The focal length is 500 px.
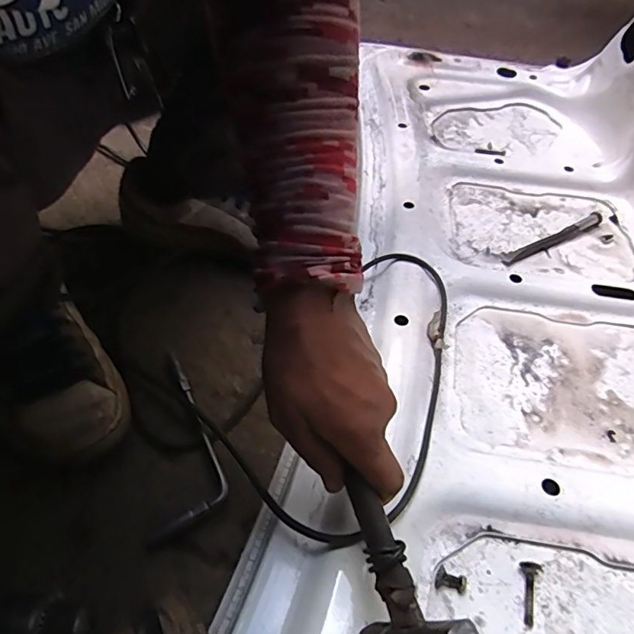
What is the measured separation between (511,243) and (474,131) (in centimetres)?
29.1

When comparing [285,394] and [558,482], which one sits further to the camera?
[558,482]

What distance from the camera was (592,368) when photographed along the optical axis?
1.644ft

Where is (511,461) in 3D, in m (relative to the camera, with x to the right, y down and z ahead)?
(0.166, 0.123, 0.418)

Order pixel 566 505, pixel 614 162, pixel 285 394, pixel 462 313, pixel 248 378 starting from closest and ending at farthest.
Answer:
1. pixel 285 394
2. pixel 566 505
3. pixel 248 378
4. pixel 462 313
5. pixel 614 162

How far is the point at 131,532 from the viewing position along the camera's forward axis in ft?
1.271

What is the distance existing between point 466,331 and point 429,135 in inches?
16.15

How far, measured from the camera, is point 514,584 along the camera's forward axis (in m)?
0.360

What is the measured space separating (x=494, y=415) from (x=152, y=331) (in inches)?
13.86

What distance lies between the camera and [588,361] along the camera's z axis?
0.508m

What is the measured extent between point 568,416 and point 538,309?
0.454 ft

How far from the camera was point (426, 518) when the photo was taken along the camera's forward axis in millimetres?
378

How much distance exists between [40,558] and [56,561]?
0.039ft

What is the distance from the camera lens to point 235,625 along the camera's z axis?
329mm

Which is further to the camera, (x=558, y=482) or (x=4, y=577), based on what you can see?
(x=558, y=482)

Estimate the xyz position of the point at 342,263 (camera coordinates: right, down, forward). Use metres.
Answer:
(0.015, -0.031, 0.285)

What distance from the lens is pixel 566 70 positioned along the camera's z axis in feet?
2.891

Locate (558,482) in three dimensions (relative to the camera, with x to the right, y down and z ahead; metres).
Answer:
(0.195, 0.134, 0.397)

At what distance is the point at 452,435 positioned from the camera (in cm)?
43.4

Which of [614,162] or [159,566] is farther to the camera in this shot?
[614,162]

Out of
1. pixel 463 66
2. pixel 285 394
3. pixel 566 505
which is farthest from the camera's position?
pixel 463 66

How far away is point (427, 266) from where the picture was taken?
562 mm

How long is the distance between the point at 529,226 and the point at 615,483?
36.6 centimetres
